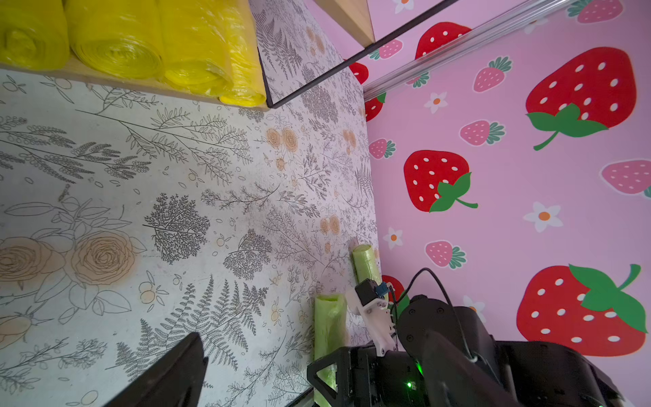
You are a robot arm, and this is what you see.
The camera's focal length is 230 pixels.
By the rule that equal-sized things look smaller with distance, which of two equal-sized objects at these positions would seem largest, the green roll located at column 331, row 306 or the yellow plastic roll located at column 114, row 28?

the yellow plastic roll

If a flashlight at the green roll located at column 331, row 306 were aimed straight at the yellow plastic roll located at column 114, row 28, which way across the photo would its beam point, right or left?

left

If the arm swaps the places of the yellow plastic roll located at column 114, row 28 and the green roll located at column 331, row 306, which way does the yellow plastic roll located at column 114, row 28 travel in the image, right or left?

right

